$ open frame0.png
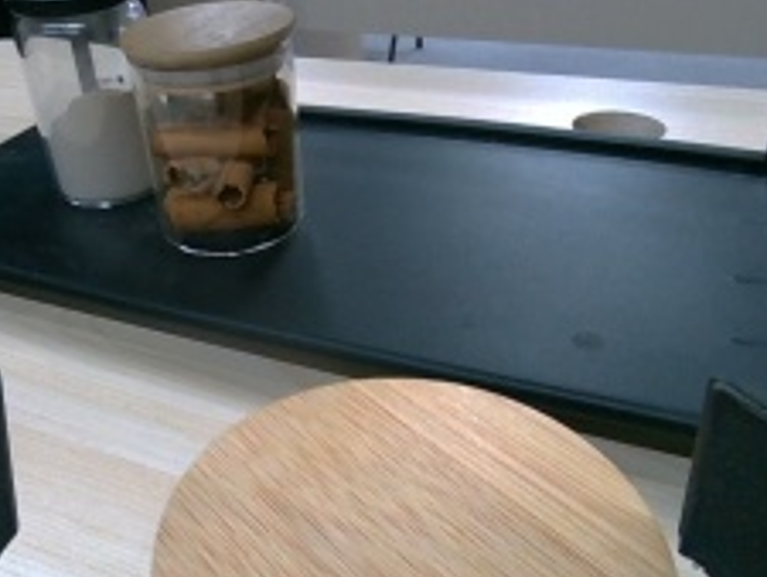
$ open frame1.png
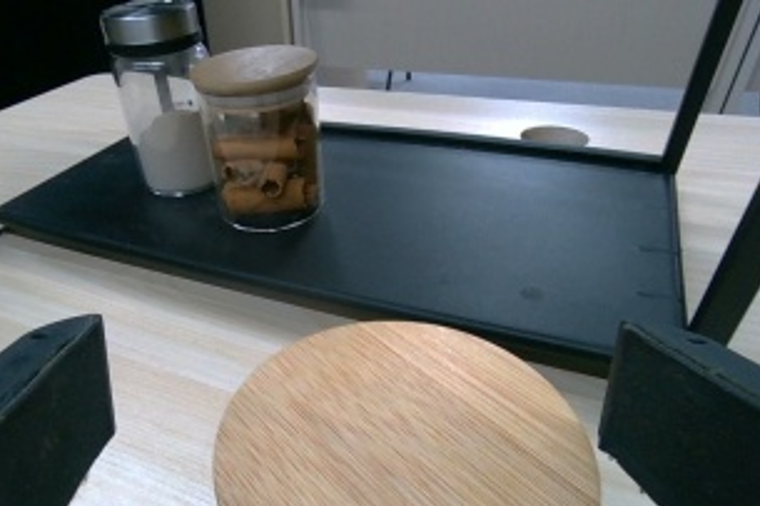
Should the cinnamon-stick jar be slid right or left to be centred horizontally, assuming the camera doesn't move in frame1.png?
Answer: right
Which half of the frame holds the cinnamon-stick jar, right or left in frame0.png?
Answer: left
